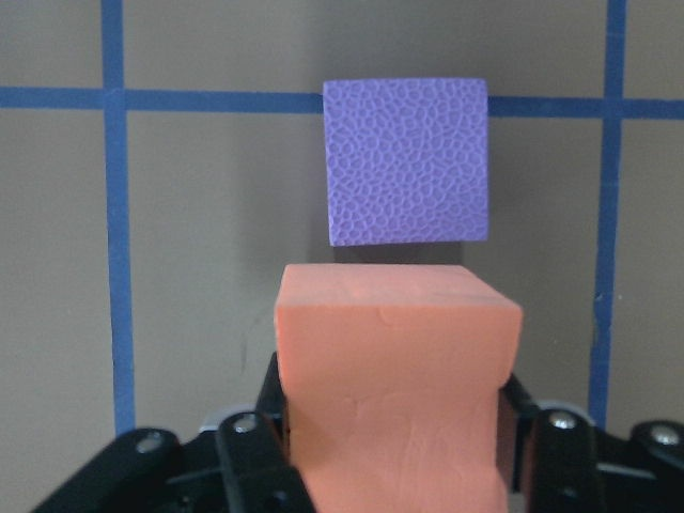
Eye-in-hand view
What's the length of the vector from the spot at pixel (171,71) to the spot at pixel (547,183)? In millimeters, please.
190
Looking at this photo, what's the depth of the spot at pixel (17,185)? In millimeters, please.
237
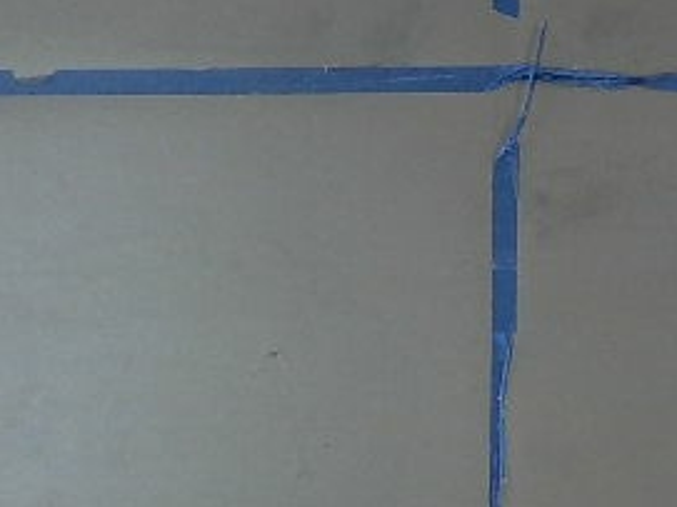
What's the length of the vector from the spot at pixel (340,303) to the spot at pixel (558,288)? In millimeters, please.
87
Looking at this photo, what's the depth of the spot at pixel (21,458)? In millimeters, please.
487
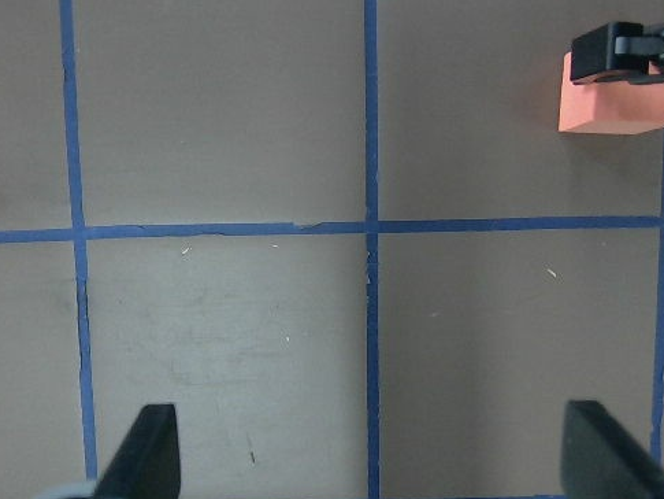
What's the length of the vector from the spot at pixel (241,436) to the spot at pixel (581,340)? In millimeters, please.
296
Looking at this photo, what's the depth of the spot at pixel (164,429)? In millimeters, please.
132
